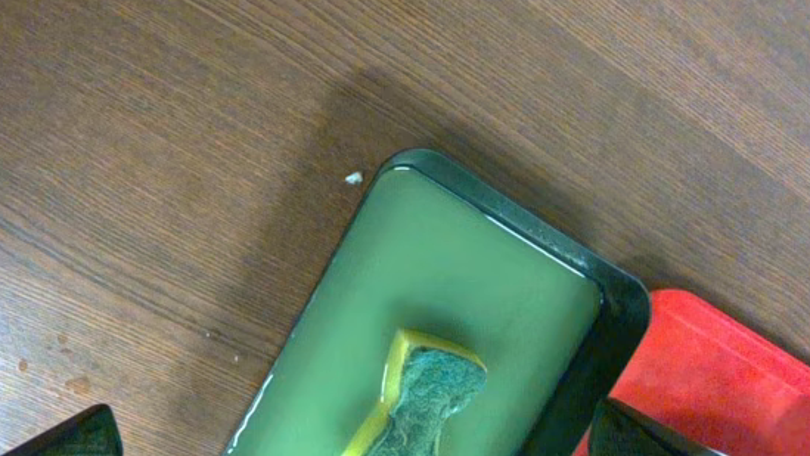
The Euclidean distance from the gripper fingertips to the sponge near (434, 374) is 192 mm.
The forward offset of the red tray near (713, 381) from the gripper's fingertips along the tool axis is 199 mm.
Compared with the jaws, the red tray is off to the right.
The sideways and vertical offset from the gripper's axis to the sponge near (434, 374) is 45 mm right and 111 mm down.
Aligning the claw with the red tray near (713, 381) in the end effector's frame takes 257 mm right and 158 mm down.
